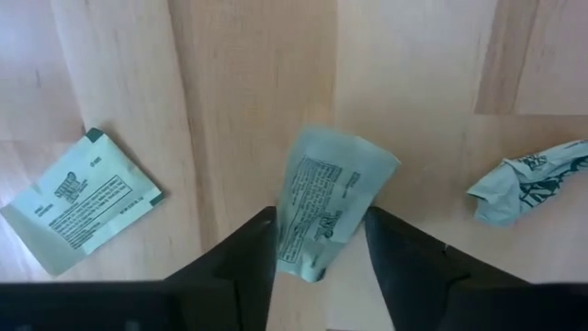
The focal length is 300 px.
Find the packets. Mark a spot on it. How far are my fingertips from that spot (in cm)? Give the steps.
Where the fingertips would meet: at (324, 220), depth ≈ 11.0 cm
Packets: at (323, 202), depth ≈ 10.5 cm
Forward = object depth − fingertip depth = 10.5 − 11.0 = -0.5 cm
Right of the fingertips ≈ -0.1 cm
Down from the fingertips ≈ -0.7 cm
Distance = √(forward² + right² + down²) = √((-0.5)² + (-0.1)² + (-0.7)²) = 0.9 cm
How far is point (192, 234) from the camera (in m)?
0.12
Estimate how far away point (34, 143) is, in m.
0.11
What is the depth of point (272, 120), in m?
0.10
